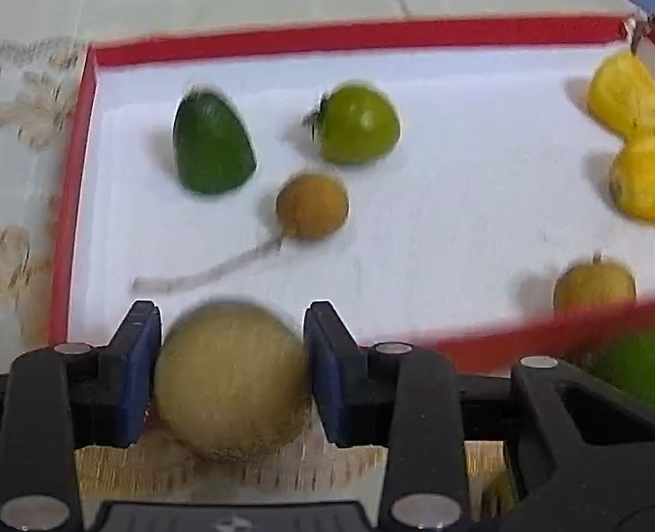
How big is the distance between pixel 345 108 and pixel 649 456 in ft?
0.72

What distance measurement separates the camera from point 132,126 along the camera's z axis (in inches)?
11.87

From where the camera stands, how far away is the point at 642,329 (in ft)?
0.71

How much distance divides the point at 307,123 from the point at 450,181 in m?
0.07

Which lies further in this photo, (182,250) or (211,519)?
(182,250)

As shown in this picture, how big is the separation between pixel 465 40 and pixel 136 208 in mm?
195

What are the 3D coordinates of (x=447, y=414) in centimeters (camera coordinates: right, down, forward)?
(1.6, 2.0, 8.7)

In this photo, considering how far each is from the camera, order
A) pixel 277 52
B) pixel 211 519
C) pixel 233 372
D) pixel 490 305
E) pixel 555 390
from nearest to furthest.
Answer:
pixel 211 519 < pixel 555 390 < pixel 233 372 < pixel 490 305 < pixel 277 52

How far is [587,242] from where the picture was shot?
269 millimetres

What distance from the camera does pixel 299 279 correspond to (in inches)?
9.60

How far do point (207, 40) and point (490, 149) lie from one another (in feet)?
0.48

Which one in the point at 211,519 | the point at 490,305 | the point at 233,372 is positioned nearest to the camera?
the point at 211,519

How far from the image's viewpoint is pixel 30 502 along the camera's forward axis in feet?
0.21

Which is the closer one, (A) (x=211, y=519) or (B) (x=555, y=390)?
(A) (x=211, y=519)

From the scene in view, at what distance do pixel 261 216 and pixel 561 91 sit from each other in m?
0.19

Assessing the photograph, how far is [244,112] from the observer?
31.3 centimetres

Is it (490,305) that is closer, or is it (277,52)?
(490,305)

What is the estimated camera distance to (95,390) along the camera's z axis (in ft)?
0.32

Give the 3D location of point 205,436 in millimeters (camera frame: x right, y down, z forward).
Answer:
(-24, 36, 134)

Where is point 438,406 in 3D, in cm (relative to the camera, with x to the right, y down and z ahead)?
(1.5, 1.9, 8.9)

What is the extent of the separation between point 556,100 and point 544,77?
0.90 inches

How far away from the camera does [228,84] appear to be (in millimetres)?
320

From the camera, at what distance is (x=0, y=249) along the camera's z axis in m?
0.24
